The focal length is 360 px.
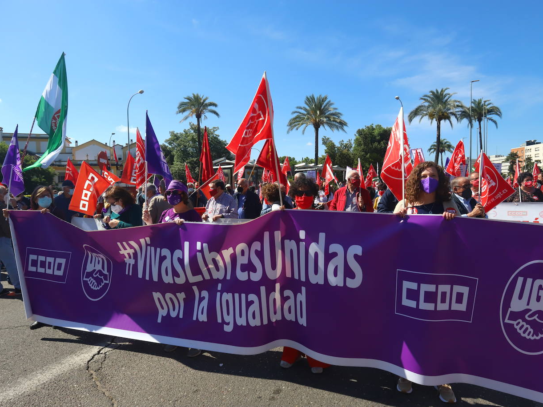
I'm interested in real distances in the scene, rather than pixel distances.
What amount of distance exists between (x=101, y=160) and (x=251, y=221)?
1240 cm

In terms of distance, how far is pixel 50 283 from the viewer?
14.2 ft

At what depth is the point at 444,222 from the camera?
107 inches

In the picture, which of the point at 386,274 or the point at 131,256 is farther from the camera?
the point at 131,256

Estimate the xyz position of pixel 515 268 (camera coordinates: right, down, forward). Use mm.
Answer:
(1724, 461, 2559)

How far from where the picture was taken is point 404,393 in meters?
2.99

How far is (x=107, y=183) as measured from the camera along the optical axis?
23.1ft

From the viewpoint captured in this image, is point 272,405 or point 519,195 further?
point 519,195

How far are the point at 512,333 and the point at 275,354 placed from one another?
7.16 ft

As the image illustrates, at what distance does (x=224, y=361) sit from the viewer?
364 cm

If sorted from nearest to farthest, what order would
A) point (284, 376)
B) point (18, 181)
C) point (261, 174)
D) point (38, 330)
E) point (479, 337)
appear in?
point (479, 337) → point (284, 376) → point (38, 330) → point (18, 181) → point (261, 174)

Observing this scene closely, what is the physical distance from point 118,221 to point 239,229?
2050 mm

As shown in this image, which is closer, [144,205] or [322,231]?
[322,231]

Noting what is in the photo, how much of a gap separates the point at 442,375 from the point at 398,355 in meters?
0.33

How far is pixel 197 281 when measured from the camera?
3.58 meters

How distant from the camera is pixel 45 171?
5753 cm

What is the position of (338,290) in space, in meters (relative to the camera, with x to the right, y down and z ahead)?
(0.57, 0.74, 3.06)

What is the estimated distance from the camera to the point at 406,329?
2.82 metres

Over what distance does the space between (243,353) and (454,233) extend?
211 cm

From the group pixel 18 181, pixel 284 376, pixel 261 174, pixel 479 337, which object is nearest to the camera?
pixel 479 337

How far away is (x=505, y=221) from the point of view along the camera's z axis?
2.55 metres

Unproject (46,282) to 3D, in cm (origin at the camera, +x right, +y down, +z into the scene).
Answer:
(-275, 97, 437)

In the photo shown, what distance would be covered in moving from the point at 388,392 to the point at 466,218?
5.16 ft
